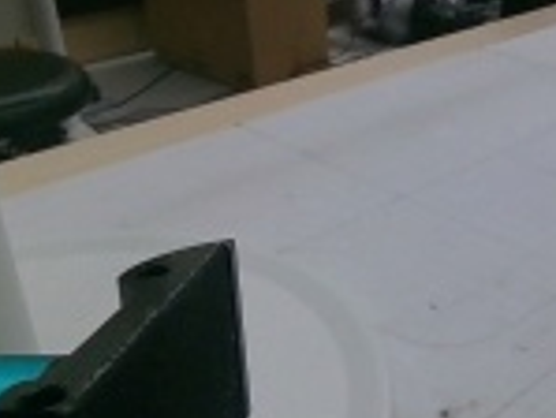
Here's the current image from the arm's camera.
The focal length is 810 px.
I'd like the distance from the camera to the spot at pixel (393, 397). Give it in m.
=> 0.241 m
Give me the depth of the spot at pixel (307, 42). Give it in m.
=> 2.512 m
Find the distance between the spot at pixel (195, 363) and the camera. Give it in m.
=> 0.092 m
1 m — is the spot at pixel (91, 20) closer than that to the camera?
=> no
